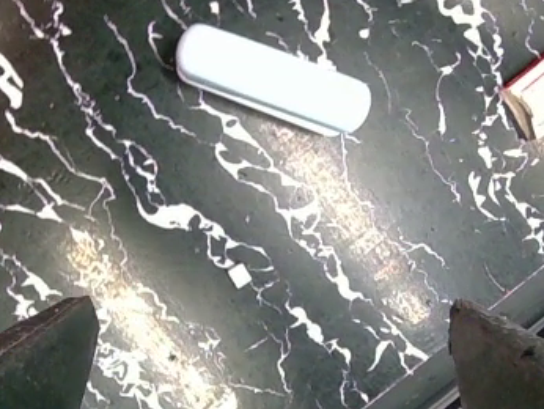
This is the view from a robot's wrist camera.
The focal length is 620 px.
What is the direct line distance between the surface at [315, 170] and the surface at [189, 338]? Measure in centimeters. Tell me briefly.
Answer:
The straight-line distance between the surface at [315, 170] and the surface at [189, 338] is 12.8 centimeters.
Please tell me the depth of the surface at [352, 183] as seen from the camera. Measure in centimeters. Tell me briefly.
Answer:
In this image, the depth of the surface at [352, 183] is roughly 38.1 centimeters.
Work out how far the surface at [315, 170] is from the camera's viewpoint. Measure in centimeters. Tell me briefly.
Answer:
The distance from the camera to the surface at [315, 170] is 37.6 centimeters.
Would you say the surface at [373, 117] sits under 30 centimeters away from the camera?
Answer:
No.
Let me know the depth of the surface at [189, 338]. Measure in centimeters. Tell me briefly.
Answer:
Seen from the camera, the surface at [189, 338] lies at a depth of 37.1 centimeters.
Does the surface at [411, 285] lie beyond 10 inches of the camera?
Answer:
Yes.
